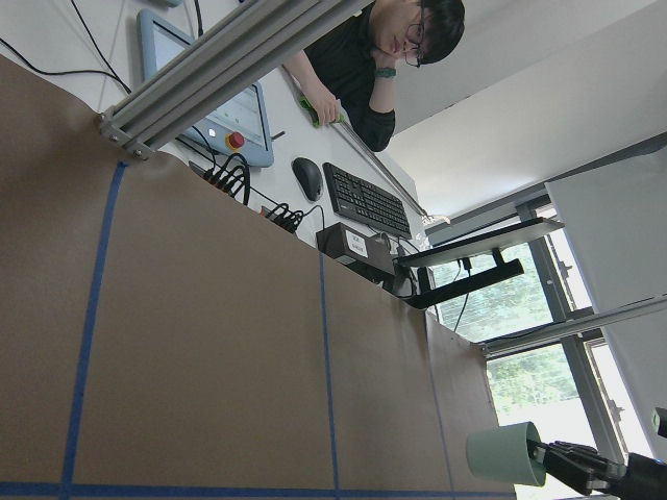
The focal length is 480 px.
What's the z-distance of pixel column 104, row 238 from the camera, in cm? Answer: 52.5 centimeters.
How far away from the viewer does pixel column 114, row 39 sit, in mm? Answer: 790 millimeters.
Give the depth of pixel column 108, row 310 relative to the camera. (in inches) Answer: 19.7 inches.
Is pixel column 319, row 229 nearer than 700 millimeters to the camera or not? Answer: No.
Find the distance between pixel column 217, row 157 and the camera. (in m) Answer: 0.887 meters.
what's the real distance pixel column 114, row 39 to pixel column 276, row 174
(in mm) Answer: 399 millimeters.
